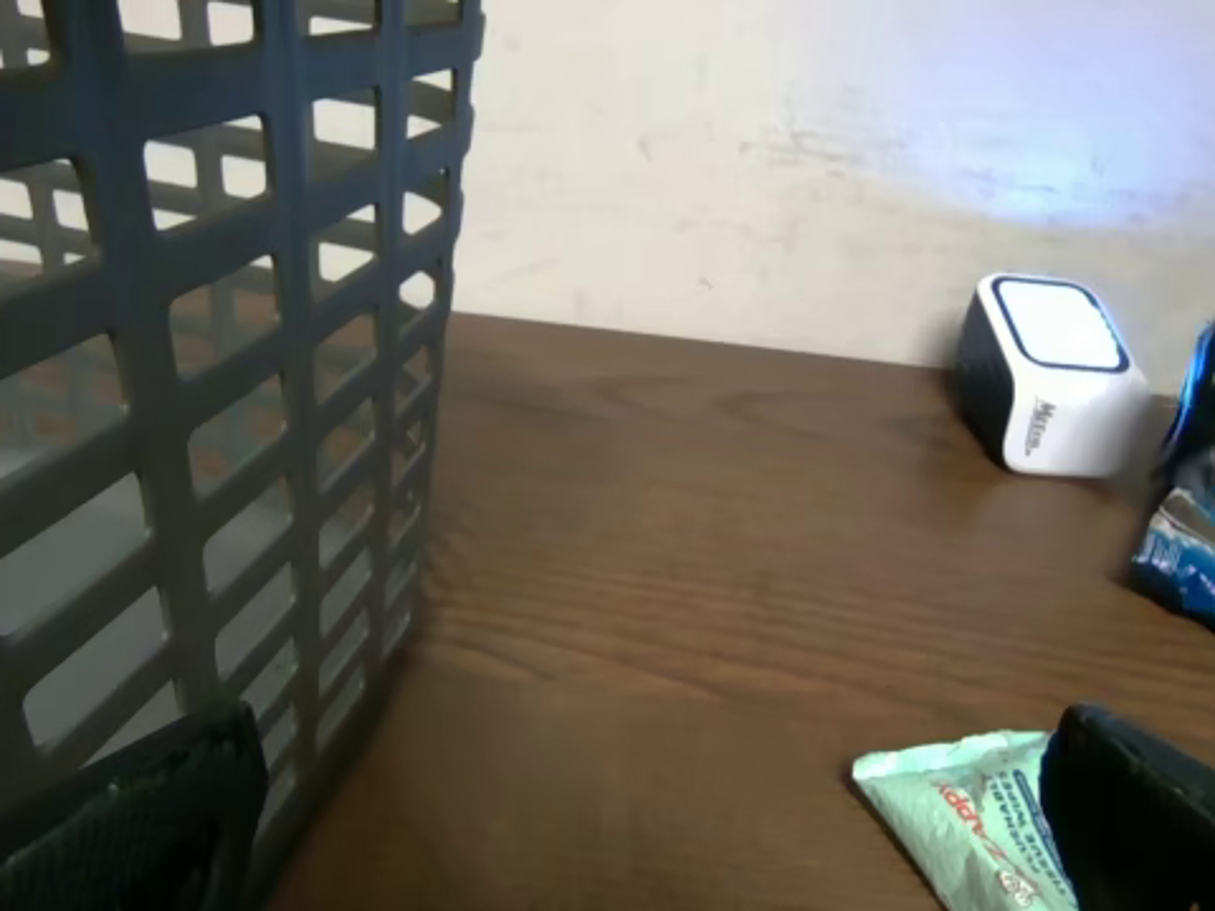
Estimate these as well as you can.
**The white barcode scanner: how wide?**
roughly 0.117 metres

**How far back from the lens is the blue packet at x=1196, y=560?**
Roughly 0.391 metres.

**Can you tell how far the green packet at x=955, y=793 is from the camera?**
0.270 metres.

**How far back from the lens is the white barcode scanner?**
0.468 metres from the camera.

